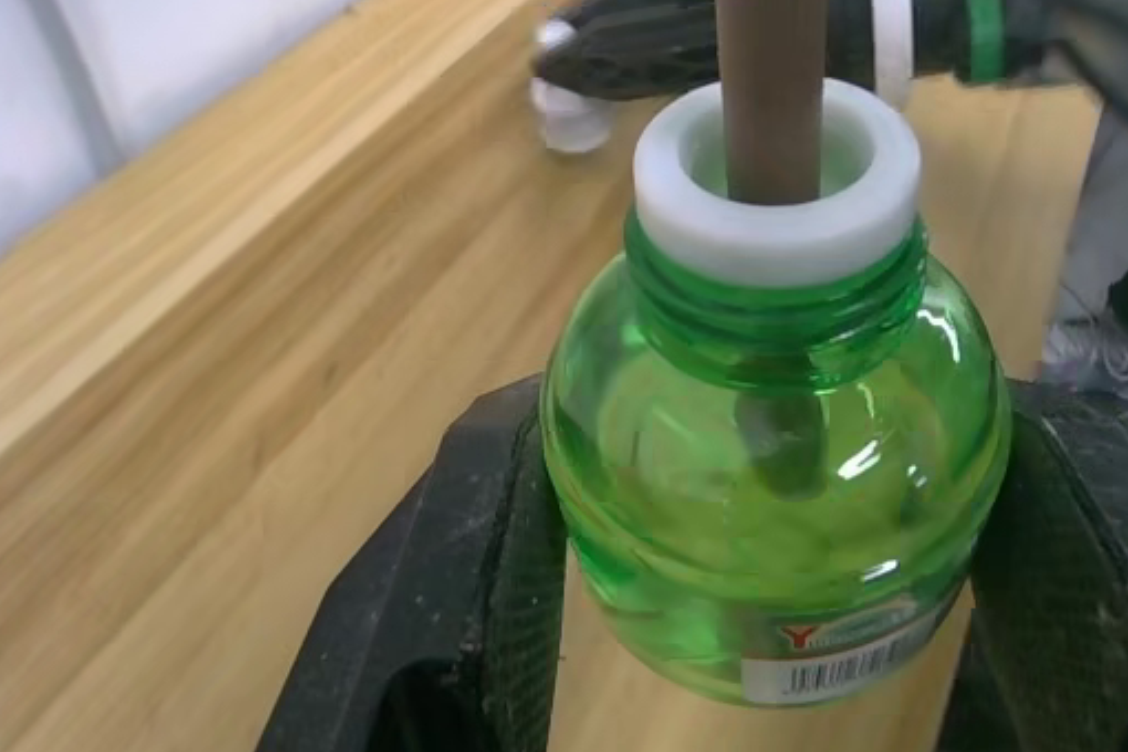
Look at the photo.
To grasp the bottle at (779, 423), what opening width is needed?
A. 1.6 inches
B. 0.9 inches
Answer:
A.
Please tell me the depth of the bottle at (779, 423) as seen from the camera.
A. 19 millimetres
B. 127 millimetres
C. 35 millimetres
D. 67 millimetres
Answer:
D.
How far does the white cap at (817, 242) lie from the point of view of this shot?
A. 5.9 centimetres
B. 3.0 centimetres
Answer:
A.
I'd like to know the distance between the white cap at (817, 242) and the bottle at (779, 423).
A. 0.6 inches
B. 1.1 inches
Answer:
A.
